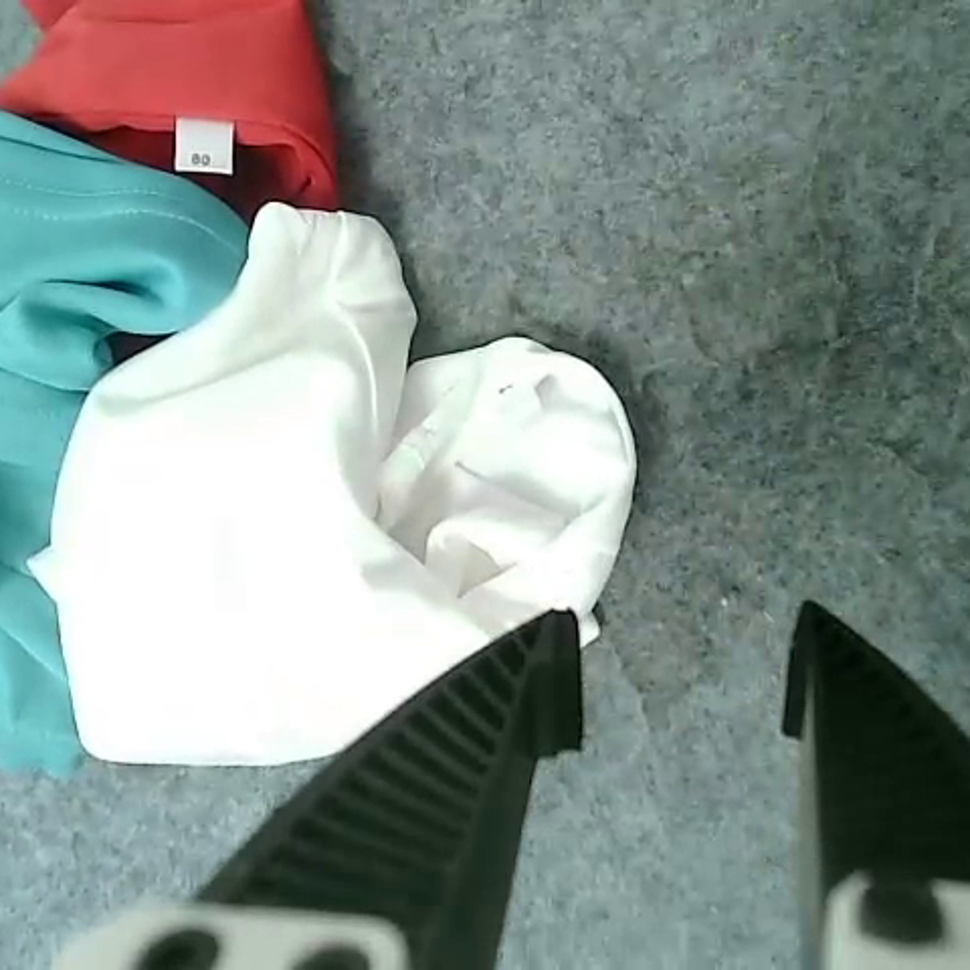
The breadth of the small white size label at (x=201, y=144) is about 14 millimeters.
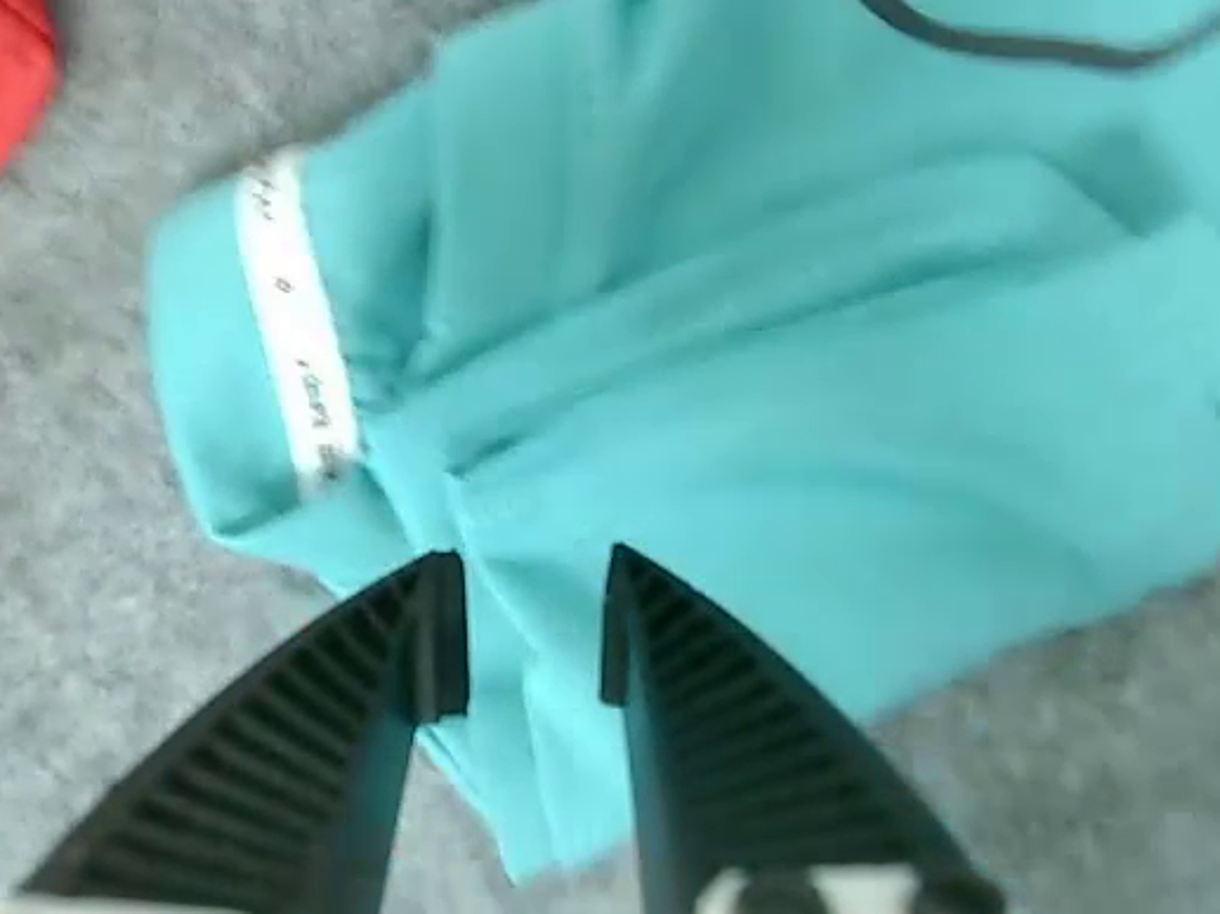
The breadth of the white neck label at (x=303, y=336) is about 12 millimeters.
